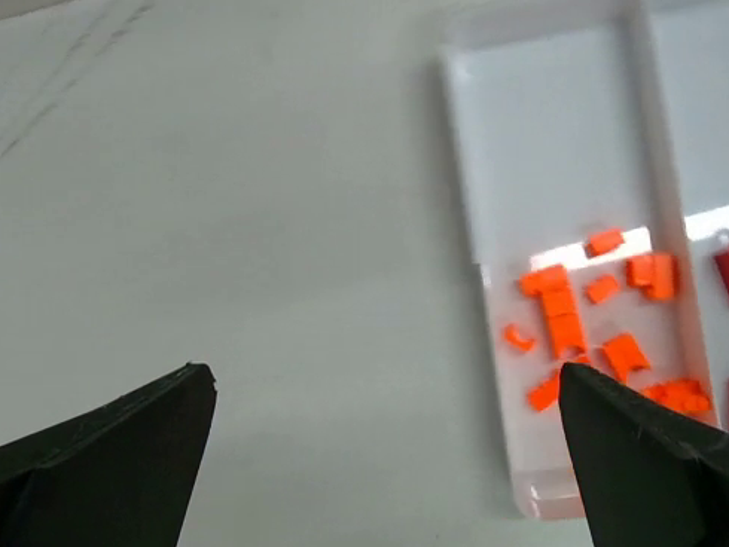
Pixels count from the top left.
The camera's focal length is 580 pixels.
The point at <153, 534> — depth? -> ~0.117 m.
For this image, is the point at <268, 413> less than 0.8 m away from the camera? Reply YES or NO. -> YES.
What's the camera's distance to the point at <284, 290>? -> ~0.348 m.
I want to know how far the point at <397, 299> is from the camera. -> ~0.335 m.
